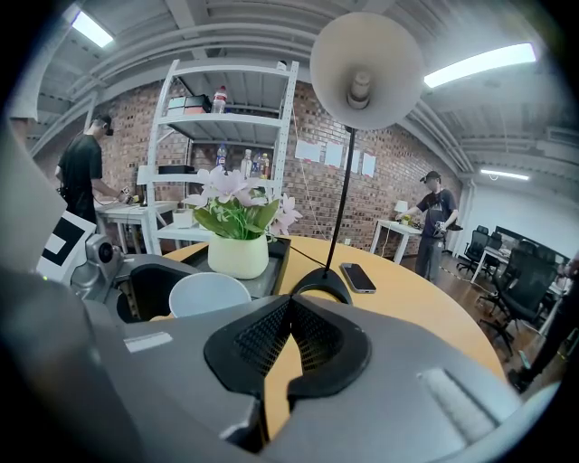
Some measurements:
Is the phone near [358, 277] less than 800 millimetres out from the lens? Yes.
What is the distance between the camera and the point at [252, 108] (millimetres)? 1109
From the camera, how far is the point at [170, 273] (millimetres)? 120
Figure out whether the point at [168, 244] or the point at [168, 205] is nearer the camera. point at [168, 205]
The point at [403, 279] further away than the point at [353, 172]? No.
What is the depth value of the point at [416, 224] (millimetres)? 1748
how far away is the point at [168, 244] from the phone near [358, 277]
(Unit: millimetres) 2007
